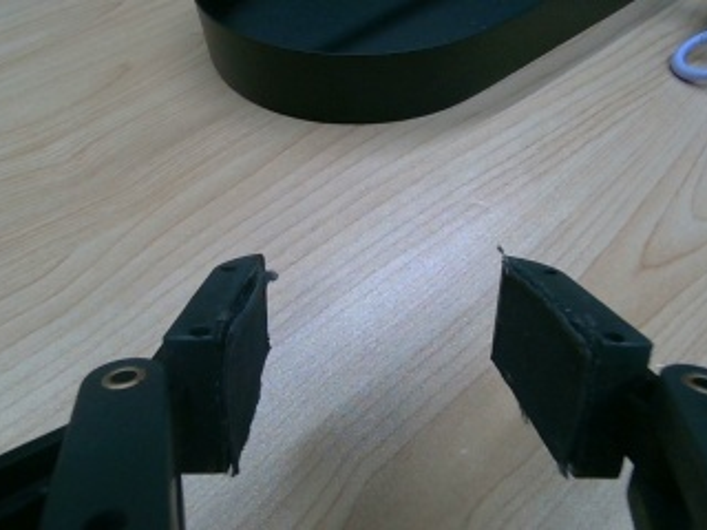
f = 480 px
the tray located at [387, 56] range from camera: 0.174 m.
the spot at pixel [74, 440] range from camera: 0.056 m.
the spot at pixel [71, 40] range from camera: 0.239 m.
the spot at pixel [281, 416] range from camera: 0.129 m.
